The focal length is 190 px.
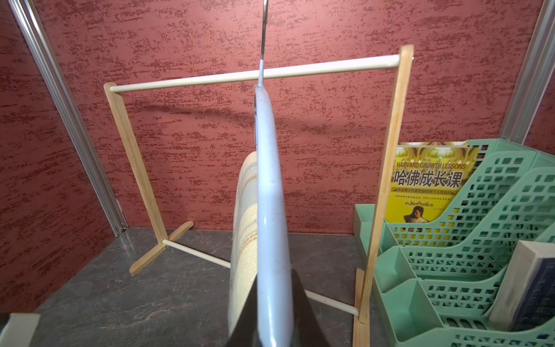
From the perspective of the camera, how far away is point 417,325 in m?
0.372

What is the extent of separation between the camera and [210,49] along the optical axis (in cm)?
49.1

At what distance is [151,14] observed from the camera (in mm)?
479

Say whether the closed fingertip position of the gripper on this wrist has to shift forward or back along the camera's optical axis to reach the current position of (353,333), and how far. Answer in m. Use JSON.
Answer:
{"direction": "forward", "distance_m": 0.280}

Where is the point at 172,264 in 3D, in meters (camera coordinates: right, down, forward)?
(-0.297, 0.257, 0.568)

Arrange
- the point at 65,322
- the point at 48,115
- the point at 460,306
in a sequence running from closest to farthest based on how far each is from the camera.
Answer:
the point at 460,306, the point at 65,322, the point at 48,115

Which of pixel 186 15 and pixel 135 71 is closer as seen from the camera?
pixel 186 15

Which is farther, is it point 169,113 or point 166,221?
point 166,221

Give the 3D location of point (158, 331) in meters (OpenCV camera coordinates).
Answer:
(-0.246, 0.321, 0.414)

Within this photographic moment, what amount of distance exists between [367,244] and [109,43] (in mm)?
857

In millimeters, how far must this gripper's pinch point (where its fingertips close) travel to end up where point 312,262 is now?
492

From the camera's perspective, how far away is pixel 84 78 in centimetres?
56.8

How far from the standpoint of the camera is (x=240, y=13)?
17.81 inches

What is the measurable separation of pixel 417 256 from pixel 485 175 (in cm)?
22.6

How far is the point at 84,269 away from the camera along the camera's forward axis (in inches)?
22.59

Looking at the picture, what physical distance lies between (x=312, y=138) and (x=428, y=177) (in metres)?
0.298

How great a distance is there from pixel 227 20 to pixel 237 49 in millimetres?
60

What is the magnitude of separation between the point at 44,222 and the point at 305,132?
2.531 feet

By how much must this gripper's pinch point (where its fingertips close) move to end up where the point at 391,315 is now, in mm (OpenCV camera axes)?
(243, 231, 308)

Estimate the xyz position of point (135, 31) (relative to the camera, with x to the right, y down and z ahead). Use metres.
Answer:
(-0.359, -0.332, 0.500)

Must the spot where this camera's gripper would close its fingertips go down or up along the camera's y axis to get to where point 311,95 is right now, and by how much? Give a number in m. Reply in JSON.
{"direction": "up", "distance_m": 0.229}

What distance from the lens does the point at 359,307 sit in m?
0.385

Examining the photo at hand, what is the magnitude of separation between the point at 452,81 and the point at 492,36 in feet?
0.315

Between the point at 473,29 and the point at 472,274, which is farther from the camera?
the point at 472,274

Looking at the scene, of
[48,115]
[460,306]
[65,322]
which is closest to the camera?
[460,306]

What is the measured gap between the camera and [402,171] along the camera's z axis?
491mm

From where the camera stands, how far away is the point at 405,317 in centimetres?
39.8
